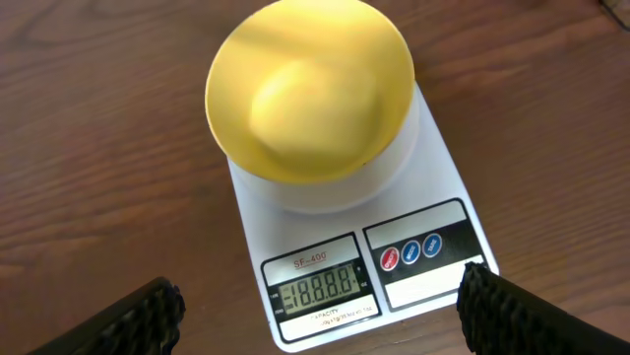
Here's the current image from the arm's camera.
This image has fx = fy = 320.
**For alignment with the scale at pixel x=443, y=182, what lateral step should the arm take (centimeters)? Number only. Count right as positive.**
+8.4

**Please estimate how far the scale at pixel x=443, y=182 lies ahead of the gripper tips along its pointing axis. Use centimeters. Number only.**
12.0

